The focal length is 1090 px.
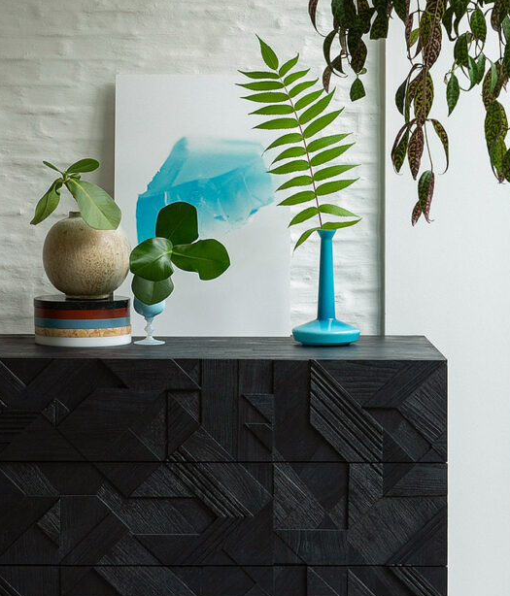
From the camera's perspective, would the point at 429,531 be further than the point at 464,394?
No

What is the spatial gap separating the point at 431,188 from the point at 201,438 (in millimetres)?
1087

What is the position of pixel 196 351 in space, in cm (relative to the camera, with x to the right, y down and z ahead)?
(-14, 13, 271)

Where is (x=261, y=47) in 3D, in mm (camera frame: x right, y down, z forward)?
(19, -659, 2894)

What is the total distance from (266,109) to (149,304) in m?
0.60

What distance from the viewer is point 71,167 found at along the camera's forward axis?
2.80 m

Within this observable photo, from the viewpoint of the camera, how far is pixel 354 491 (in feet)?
8.46

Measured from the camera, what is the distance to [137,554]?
2.61 meters

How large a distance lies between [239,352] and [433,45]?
4.09ft

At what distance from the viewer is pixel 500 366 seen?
10.2 ft

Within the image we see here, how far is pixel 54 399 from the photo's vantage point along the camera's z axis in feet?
8.55

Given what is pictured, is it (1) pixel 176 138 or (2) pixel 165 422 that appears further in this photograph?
(1) pixel 176 138

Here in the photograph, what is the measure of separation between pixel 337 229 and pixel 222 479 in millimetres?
885

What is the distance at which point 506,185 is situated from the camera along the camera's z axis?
3.06 metres

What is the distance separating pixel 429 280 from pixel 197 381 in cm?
86

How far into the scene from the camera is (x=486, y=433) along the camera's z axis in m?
3.12

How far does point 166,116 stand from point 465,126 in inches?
33.2

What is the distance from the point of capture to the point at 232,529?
2.60 metres

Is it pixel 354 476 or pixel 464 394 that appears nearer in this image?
pixel 354 476

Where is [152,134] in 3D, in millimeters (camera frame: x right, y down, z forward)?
(-288, -459, 3098)

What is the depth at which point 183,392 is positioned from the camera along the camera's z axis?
102 inches
